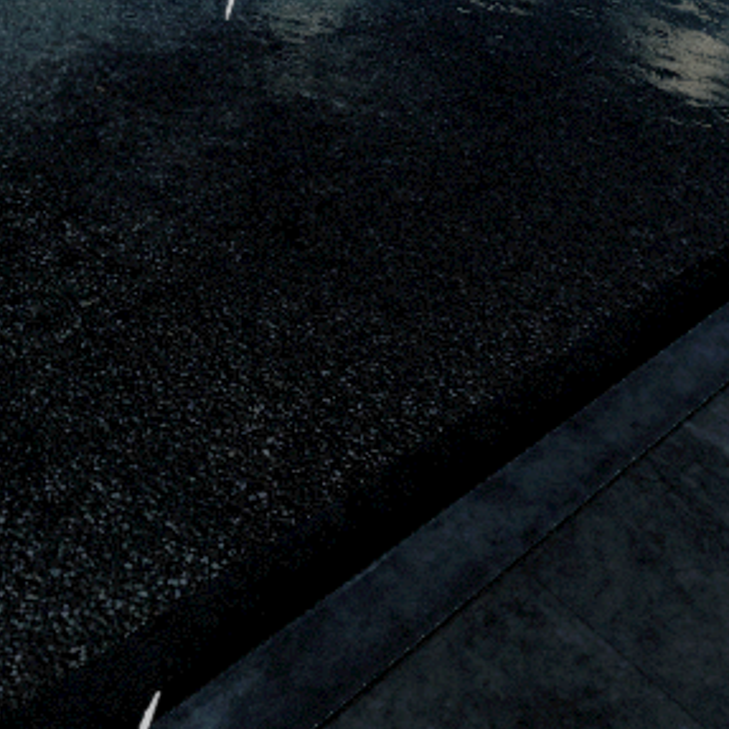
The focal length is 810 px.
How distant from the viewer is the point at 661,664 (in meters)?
2.76

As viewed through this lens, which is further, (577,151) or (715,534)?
(577,151)

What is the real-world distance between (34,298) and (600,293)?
312 centimetres

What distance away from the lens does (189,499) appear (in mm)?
3316

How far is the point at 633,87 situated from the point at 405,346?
4.17 metres

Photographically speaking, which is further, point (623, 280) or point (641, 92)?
point (641, 92)

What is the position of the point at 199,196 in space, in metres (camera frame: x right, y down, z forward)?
(-1.02, -1.01, 4.99)

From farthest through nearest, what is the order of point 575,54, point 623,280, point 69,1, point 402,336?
point 575,54 → point 69,1 → point 623,280 → point 402,336

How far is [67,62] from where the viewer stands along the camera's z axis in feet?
19.9

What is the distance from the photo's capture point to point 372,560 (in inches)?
123

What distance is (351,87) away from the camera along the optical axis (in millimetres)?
6377

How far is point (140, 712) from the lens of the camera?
257cm

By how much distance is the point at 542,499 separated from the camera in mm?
3195

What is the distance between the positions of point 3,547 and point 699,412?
302cm

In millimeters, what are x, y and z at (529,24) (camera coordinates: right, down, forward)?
(1528, -3167, 7866)

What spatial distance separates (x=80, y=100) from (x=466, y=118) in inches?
110

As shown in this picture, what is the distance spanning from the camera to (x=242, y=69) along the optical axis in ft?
20.9

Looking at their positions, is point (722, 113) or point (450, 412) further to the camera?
point (722, 113)

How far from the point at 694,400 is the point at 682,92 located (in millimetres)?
4322

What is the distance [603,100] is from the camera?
6798mm

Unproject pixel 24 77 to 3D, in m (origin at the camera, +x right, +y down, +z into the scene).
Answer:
(-2.43, -2.03, 5.82)

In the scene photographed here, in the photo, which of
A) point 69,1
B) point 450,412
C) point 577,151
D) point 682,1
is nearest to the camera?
point 450,412

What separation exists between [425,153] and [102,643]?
13.3 feet
